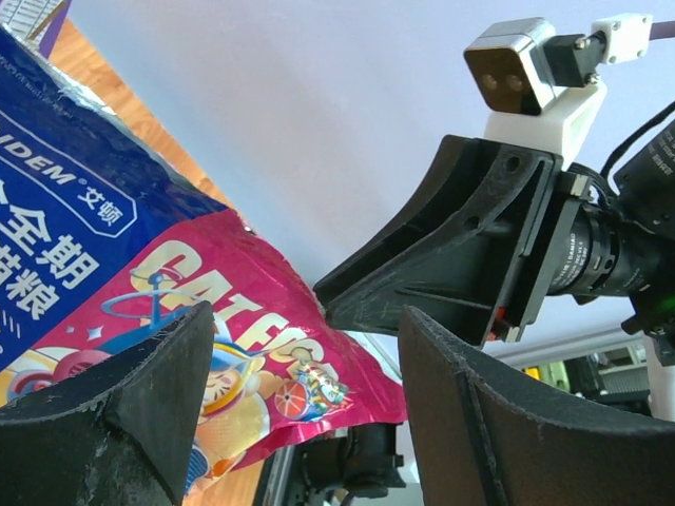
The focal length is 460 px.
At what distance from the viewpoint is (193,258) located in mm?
210

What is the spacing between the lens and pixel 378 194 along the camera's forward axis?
2.283ft

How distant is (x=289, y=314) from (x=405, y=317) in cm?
11.6

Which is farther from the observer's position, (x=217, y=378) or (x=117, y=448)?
(x=217, y=378)

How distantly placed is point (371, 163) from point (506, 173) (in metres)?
0.462

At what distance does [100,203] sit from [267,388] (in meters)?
0.145

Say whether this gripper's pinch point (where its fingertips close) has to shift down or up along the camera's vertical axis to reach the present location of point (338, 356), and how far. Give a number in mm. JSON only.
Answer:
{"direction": "down", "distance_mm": 43}

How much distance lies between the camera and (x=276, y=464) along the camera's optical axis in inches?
21.95

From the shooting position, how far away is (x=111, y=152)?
0.156 metres

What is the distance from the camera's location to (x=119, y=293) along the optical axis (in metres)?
0.204

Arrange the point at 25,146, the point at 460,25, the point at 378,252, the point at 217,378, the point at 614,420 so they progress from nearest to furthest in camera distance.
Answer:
the point at 614,420
the point at 25,146
the point at 378,252
the point at 217,378
the point at 460,25

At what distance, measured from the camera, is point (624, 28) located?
21.8 cm

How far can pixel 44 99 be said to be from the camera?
0.435 ft

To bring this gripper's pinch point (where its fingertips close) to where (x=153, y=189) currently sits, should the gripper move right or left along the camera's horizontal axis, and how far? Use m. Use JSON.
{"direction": "left", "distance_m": 0.061}

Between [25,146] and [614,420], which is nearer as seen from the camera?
[614,420]

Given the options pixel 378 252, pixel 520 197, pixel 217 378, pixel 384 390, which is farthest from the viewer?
pixel 384 390

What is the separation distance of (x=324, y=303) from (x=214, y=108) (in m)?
0.493

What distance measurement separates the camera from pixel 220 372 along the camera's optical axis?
0.846 feet

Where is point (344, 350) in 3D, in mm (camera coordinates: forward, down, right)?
(270, 58, 4)

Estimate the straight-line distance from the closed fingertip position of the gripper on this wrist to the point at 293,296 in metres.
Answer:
0.087

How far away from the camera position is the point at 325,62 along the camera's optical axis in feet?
1.911

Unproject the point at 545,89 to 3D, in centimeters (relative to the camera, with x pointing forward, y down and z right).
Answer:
(22.6, -7.9, 10.0)

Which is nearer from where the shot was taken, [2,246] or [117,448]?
[117,448]

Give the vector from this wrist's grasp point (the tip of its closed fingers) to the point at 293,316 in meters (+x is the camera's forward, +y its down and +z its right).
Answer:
(0.098, 0.016, -0.013)

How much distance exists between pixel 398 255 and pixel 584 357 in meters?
0.694

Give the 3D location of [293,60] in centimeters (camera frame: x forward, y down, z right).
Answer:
(58.3, -24.7, -5.7)

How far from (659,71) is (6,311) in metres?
0.656
